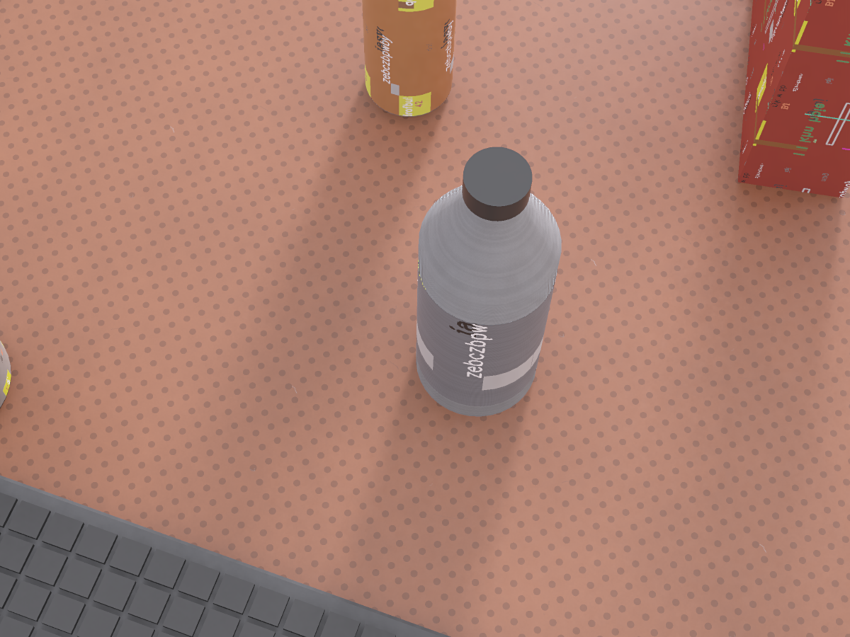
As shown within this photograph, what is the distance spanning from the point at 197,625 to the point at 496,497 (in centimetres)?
16.9

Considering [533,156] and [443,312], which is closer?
[443,312]

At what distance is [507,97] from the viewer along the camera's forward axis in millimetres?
857

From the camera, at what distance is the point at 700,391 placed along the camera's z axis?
77.4cm

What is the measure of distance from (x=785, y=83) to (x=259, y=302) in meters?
0.312

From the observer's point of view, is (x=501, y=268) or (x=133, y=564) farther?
(x=133, y=564)

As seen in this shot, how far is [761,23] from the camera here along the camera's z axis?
83.9 cm

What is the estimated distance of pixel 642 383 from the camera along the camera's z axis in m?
0.776

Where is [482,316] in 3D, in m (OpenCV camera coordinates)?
(0.027, -0.001, 0.653)

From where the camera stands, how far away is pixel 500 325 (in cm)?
66.2

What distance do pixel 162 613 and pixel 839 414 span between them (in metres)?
0.378

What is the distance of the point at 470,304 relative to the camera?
64.4 cm

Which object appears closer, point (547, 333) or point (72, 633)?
point (72, 633)

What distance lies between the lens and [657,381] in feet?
2.548

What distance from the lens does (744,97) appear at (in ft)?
2.816

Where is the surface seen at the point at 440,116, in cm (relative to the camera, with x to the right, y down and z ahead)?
(1.0, -12.3, 85.0)

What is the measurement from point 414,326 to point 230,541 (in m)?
0.157

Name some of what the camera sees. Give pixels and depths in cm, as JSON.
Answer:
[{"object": "bottle", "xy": [484, 286], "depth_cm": 63.6}]
